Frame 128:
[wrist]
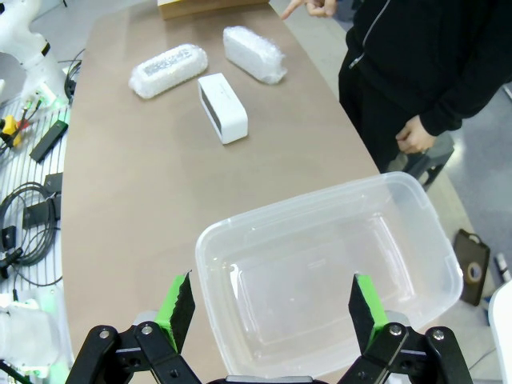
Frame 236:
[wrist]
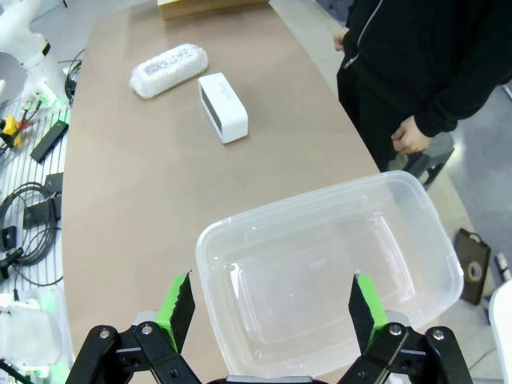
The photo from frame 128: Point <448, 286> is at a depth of 33.3 centimetres.
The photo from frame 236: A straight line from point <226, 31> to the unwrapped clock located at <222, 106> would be 37.0 centimetres long.
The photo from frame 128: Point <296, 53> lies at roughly 65.0 centimetres from the camera.
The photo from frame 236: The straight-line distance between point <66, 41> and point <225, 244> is 313.8 centimetres.
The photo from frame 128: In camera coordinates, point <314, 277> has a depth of 41.9 centimetres.
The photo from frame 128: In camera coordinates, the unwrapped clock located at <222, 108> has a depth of 47.4 centimetres.
